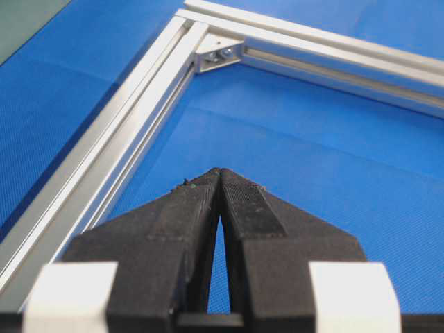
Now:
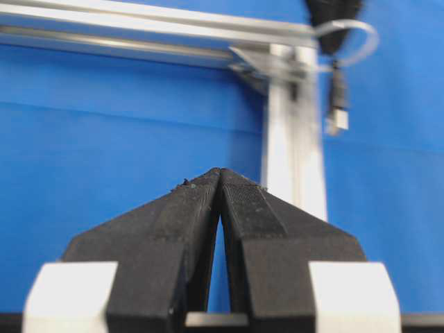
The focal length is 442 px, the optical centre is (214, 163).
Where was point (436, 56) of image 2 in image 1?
out of view
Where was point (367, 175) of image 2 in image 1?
out of view
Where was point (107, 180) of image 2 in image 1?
[353, 222]
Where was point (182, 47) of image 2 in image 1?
[423, 95]
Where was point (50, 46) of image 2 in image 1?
[288, 74]
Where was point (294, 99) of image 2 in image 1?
out of view
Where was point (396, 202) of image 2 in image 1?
out of view
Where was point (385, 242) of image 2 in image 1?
out of view
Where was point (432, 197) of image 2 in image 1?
out of view
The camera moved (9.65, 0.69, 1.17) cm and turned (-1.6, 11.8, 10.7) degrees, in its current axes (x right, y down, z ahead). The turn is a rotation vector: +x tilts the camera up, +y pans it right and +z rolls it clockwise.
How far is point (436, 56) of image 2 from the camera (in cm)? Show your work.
Match in image 1: out of view, so can't triangulate
Estimated depth ≈ 37.7 cm
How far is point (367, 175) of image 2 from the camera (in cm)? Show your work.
Match in image 1: out of view, so can't triangulate
Estimated depth ≈ 28.8 cm
